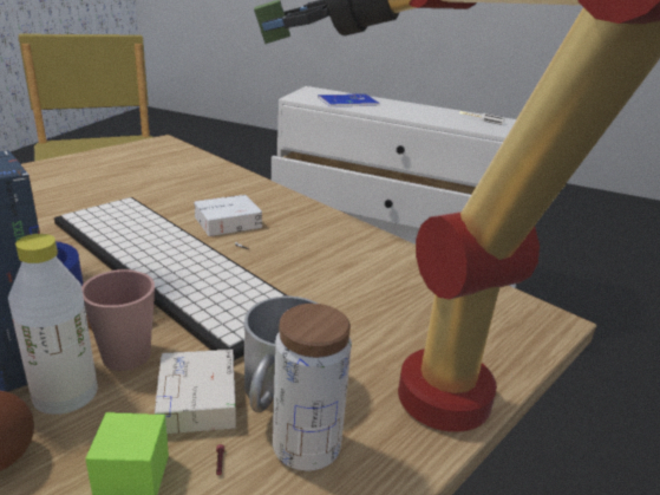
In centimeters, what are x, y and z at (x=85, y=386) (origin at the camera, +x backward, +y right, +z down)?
(-55.2, -23.4, 13.3)

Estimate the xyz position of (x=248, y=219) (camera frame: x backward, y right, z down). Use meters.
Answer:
(-0.903, -0.127, -0.044)

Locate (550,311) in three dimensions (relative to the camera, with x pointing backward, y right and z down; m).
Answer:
(-0.764, 0.293, 0.085)

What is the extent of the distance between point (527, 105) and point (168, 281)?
19.45 inches

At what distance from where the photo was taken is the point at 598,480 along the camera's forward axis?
1539 millimetres

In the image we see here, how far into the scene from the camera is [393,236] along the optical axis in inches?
36.47

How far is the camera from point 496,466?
1.559 metres

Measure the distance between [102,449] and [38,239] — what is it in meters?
0.185

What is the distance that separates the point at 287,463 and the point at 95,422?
0.618 ft

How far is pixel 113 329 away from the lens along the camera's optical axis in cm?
57.1

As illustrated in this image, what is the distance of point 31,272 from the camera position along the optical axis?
49.0cm

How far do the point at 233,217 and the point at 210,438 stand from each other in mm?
421

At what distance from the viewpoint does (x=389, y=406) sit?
58.5 cm

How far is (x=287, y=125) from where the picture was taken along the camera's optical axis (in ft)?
6.096

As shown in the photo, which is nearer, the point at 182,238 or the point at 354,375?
the point at 354,375

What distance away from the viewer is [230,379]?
56.4cm

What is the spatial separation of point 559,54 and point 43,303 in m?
0.445

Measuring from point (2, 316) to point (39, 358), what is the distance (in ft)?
0.191

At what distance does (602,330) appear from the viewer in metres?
2.170
